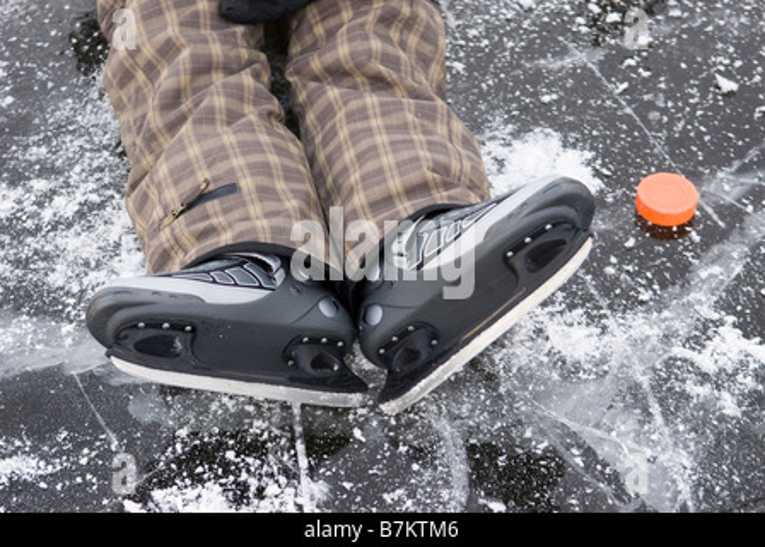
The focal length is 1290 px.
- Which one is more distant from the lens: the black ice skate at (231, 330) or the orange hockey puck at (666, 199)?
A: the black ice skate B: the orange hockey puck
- B
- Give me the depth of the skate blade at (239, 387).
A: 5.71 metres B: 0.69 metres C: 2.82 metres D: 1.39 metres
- D
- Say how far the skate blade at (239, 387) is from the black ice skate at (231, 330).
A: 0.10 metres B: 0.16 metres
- A
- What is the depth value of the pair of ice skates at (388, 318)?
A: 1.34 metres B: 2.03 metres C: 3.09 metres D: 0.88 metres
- A
